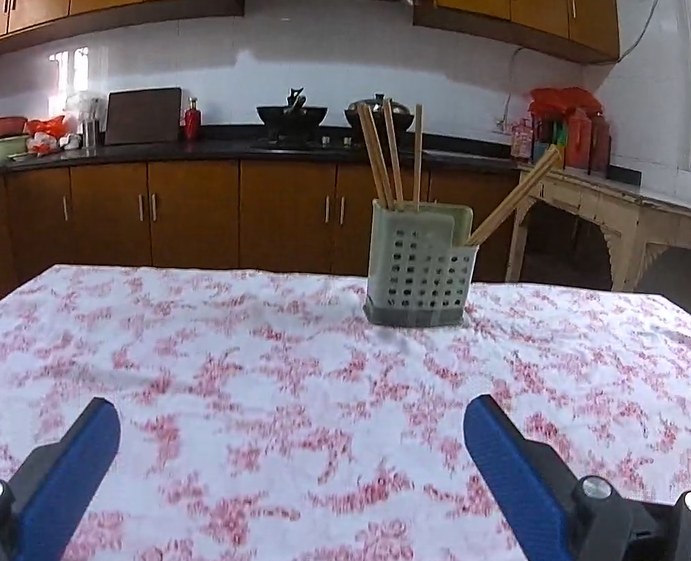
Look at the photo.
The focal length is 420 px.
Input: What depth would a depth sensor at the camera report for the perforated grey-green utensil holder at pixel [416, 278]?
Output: Roughly 0.50 m
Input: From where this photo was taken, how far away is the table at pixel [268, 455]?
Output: Roughly 0.29 m
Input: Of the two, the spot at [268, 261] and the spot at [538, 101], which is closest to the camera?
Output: The spot at [268, 261]
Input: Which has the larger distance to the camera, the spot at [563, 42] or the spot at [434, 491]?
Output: The spot at [563, 42]
